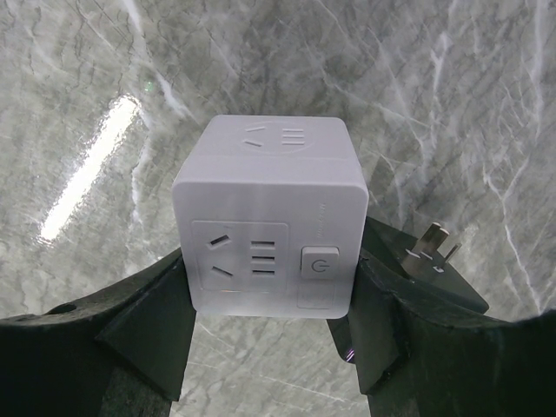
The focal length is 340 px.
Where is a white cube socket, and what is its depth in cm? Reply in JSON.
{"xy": [271, 195], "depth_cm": 10.2}
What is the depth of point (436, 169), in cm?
19.8
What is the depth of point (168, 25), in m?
0.144
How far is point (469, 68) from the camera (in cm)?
17.3
